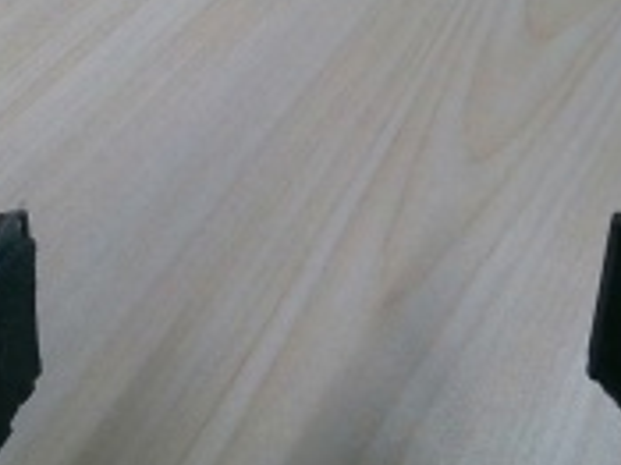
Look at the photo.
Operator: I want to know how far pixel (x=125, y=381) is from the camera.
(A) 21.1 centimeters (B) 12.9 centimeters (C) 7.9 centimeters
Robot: B
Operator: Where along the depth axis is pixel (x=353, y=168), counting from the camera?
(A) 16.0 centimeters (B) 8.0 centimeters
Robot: A
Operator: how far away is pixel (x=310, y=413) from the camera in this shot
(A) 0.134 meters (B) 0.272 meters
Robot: A
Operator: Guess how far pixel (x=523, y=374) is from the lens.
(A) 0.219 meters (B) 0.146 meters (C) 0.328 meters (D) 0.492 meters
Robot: B
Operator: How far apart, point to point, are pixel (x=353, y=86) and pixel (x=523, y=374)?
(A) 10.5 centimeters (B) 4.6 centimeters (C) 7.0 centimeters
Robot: C
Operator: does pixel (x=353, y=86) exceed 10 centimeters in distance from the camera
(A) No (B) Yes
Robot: B
